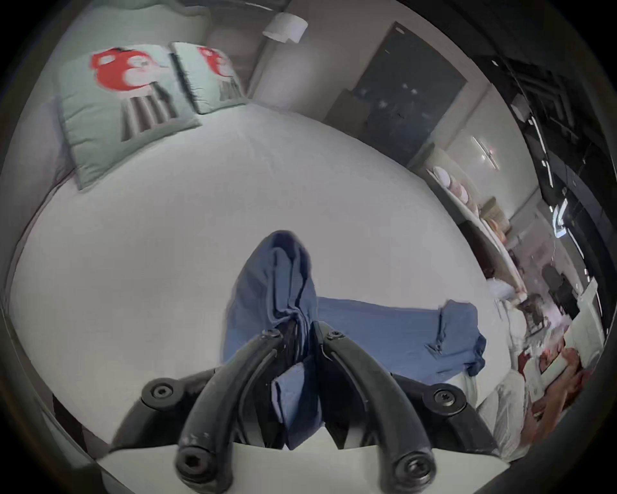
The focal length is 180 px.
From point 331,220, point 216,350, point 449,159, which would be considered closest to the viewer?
point 216,350

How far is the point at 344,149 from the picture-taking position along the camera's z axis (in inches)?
30.81

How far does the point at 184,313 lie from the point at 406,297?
36.2cm

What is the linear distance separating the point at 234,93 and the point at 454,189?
3149 millimetres

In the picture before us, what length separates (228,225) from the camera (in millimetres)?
261

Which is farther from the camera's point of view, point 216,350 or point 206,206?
point 206,206

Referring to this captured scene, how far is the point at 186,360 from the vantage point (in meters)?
0.135

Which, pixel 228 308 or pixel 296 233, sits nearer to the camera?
pixel 228 308

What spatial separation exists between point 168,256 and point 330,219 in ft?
0.964

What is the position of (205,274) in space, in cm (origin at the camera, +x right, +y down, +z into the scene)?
(-12.8, 3.4, 20.2)

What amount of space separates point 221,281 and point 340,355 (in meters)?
0.181

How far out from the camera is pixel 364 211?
1.488ft

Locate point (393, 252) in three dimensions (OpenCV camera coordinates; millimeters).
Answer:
(192, 14, 389)

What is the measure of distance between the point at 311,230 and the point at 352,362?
271 mm

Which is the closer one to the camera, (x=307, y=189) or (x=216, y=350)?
(x=216, y=350)

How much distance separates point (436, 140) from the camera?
223.5cm

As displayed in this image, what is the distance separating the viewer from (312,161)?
530mm

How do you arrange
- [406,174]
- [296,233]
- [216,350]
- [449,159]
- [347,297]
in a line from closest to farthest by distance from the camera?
1. [216,350]
2. [347,297]
3. [296,233]
4. [406,174]
5. [449,159]

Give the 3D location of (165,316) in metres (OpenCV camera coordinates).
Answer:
(-0.158, 0.078, 0.151)

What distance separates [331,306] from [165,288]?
20.8 cm

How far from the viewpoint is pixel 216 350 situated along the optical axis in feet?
0.508

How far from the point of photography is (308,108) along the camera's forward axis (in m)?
2.081

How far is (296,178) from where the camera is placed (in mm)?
423
